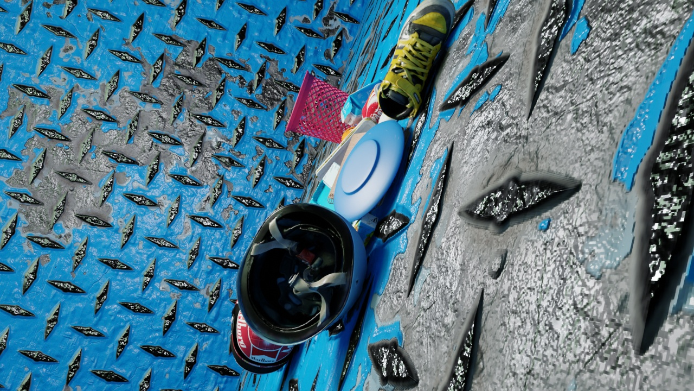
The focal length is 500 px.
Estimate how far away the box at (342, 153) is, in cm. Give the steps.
Opposite edges: (370, 119), (317, 179)
Real size ≈ 20.1 cm
Apparent size = √((370 - 317)² + (179 - 119)²) = 80 px
Depth = focal length · real size / apparent size = 500 · 20.1 / 80 = 125.6 cm
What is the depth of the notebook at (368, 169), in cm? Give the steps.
Opposite edges: (397, 121), (344, 217)
Real size ≈ 22.9 cm
Apparent size = √((397 - 344)² + (217 - 121)²) = 110 px
Depth = focal length · real size / apparent size = 500 · 22.9 / 110 = 104.1 cm
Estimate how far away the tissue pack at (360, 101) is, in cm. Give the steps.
Opposite edges: (378, 80), (354, 125)
Real size ≈ 13.8 cm
Apparent size = √((378 - 354)² + (125 - 80)²) = 51 px
Depth = focal length · real size / apparent size = 500 · 13.8 / 51 = 135.3 cm
